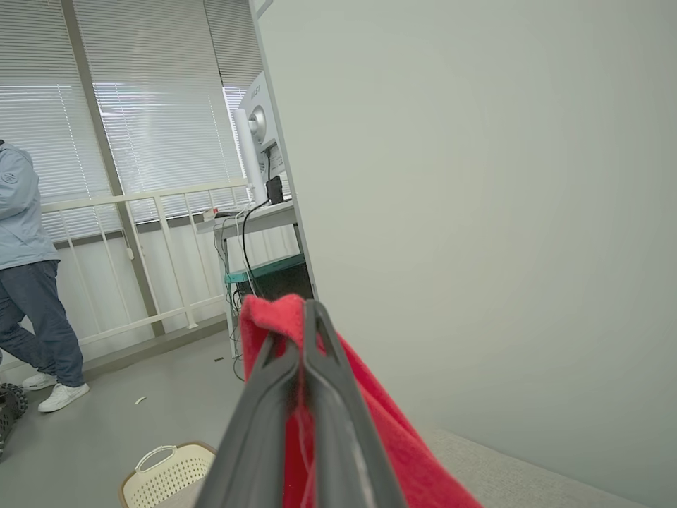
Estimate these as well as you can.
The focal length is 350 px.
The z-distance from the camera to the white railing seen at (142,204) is 2268 mm.
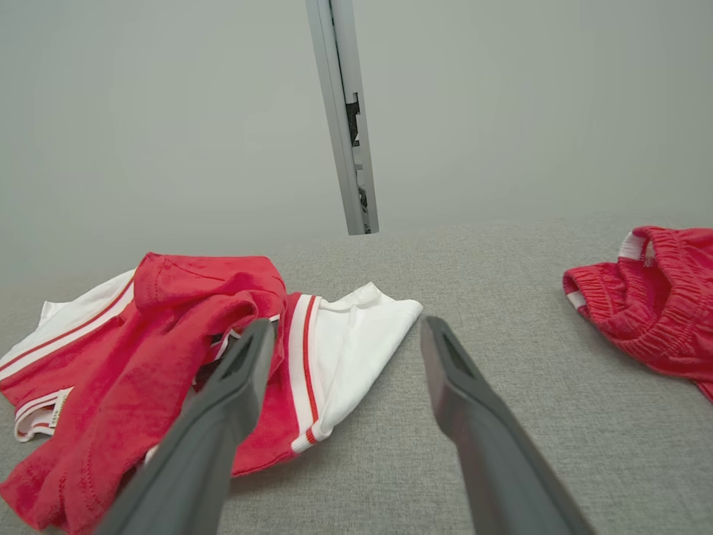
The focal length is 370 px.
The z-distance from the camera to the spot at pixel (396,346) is 241 mm.
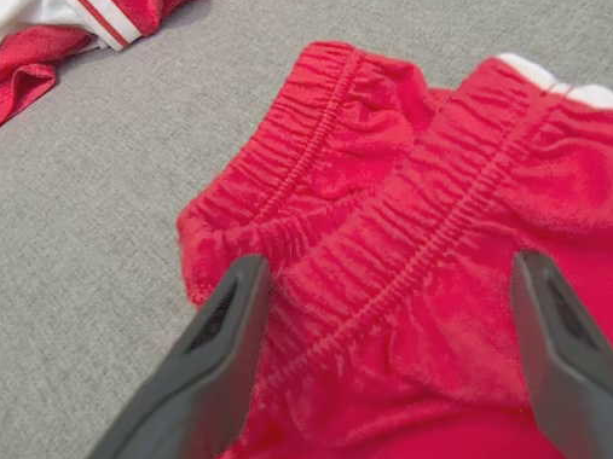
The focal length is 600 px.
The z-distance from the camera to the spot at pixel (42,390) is 199 mm.
